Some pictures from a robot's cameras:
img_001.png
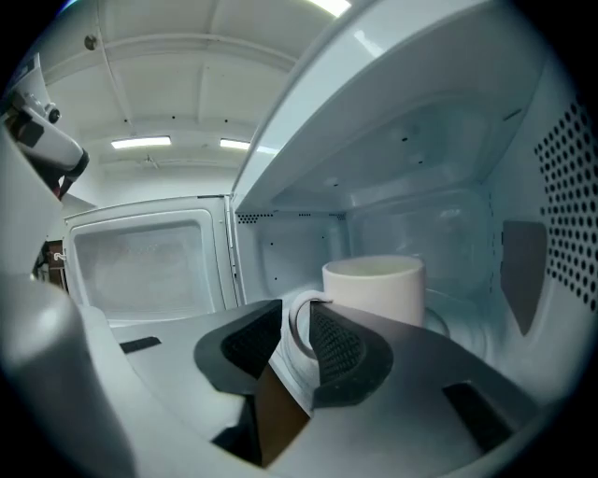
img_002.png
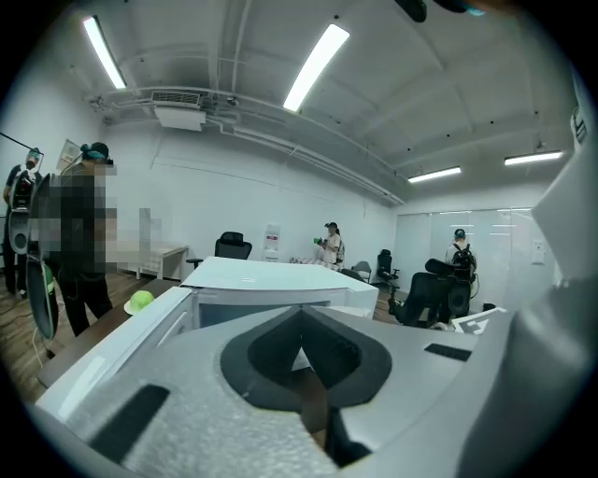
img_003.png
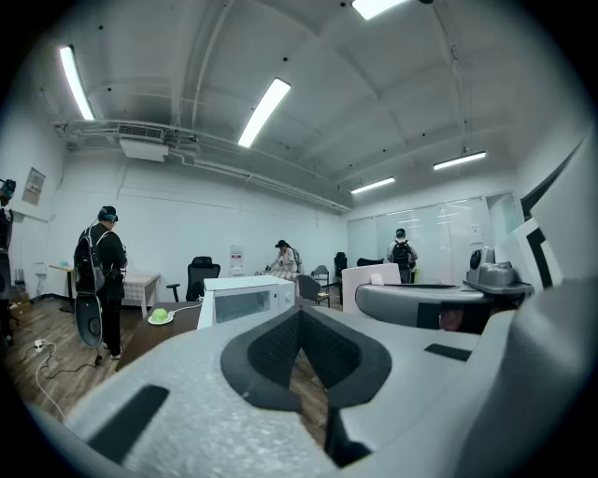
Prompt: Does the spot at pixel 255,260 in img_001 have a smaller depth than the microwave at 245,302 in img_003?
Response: yes

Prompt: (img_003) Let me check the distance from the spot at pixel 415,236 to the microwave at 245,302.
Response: around 4.47 meters

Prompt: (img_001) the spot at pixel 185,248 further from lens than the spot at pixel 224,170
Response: no

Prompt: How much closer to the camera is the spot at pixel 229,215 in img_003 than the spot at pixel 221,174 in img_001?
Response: 0.59 meters

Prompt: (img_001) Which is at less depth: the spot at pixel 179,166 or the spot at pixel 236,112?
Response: the spot at pixel 236,112

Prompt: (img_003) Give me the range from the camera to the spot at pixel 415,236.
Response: around 3.35 meters

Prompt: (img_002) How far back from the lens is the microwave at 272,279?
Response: around 0.32 meters

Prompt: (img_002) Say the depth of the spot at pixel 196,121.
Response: around 1.64 meters

